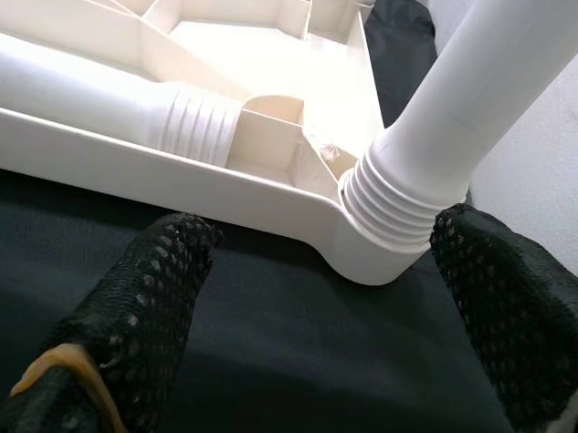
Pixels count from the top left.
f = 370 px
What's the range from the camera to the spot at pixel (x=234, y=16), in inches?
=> around 12.8 in
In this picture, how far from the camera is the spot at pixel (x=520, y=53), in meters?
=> around 0.106 m
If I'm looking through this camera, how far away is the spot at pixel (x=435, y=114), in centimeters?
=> around 12.8 cm
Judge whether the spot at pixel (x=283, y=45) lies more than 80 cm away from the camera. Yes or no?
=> no
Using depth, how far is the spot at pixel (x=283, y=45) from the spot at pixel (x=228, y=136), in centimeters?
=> around 21.0 cm
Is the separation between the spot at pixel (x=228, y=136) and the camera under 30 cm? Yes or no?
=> yes
